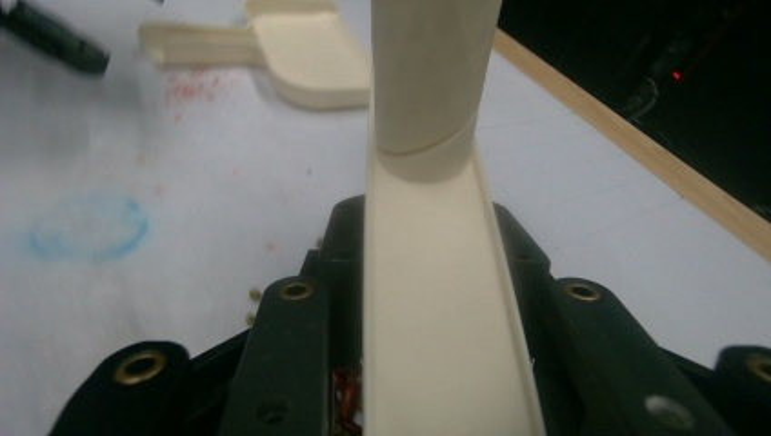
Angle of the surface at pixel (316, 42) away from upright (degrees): 89°
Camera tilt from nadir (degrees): 44°
